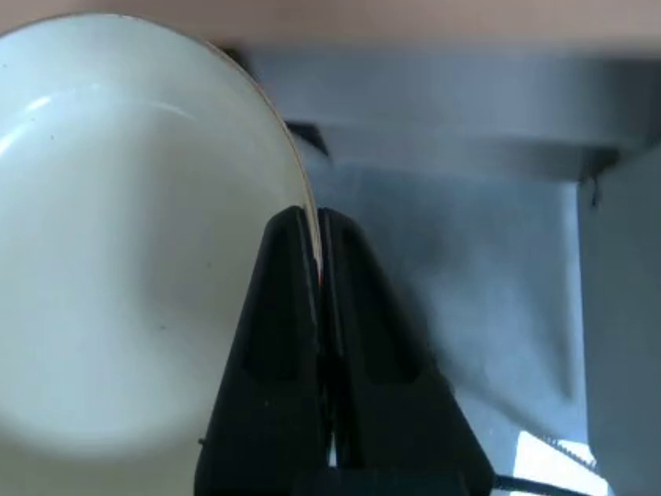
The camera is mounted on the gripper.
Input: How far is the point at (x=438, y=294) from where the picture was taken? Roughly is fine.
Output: 93 centimeters.
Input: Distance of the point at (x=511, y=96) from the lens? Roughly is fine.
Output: 54 centimeters.
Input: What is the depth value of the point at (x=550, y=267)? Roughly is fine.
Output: 89 centimeters.
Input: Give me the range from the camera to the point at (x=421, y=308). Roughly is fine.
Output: 94 centimeters.
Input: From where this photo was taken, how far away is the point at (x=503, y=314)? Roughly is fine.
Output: 91 centimeters.
